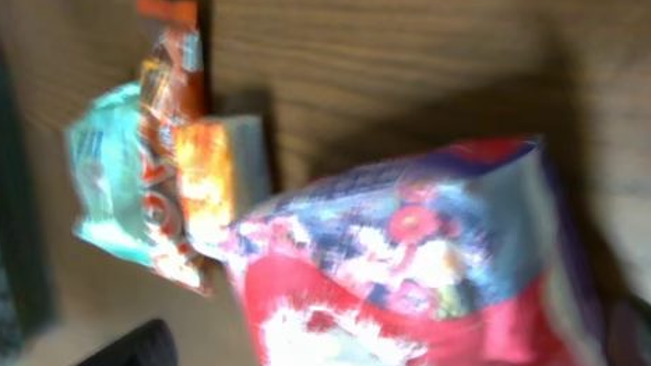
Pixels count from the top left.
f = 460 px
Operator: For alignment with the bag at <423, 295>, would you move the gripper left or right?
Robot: I'm going with right.
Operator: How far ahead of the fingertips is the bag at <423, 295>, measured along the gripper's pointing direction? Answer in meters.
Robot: Roughly 0.027 m ahead of the tips.
